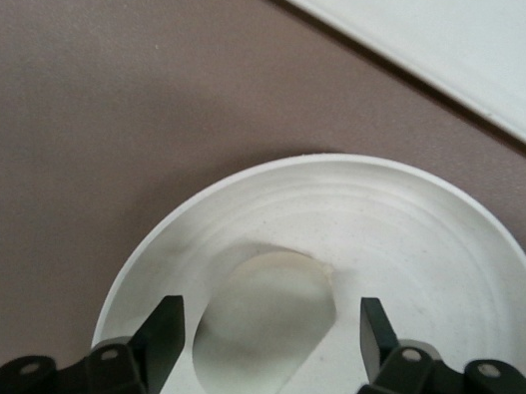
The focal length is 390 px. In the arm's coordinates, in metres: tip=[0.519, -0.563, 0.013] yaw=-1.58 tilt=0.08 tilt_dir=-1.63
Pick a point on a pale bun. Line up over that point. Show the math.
Pale bun: pixel (263, 316)
Going straight down, the gripper lands at: (271, 327)
Gap right in the picture ~ -0.003 m
Gap up in the picture ~ 0.009 m
Picture right, in the arm's axes = (cos(yaw), sin(yaw)) = (cos(-1.58), sin(-1.58)) = (-0.009, -1.000)
Picture up, in the arm's axes = (-sin(yaw), cos(yaw)) = (1.000, -0.009)
Move = gap right * picture right + gap up * picture up = -0.003 * (-0.009, -1.000) + 0.009 * (1.000, -0.009) = (0.009, 0.003) m
Goal = tip + move = (0.519, -0.563) + (0.009, 0.003) = (0.528, -0.560) m
Distance to move = sqrt(0.009**2 + 0.003**2) = 0.009 m
Lined up before the move (within 0.02 m)? 0.009 < 0.02, so yes
